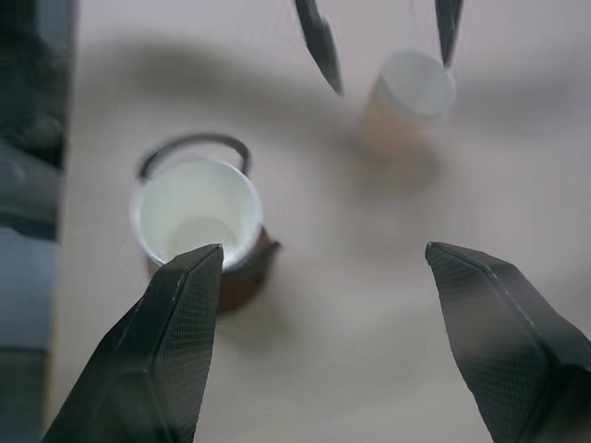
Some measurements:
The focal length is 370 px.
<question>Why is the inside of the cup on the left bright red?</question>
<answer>The inside of that cup is actually white, not red.</answer>
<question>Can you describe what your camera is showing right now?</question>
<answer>My dark gripper fingers are over a pale surface with a white-lined cup on the left, a blurry pale cup-like object farther back, and two dark pointed tips at the top.</answer>
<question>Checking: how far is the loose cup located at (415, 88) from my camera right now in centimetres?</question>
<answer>32.8 centimetres</answer>
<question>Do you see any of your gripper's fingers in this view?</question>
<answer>Yes, two dark ones.</answer>
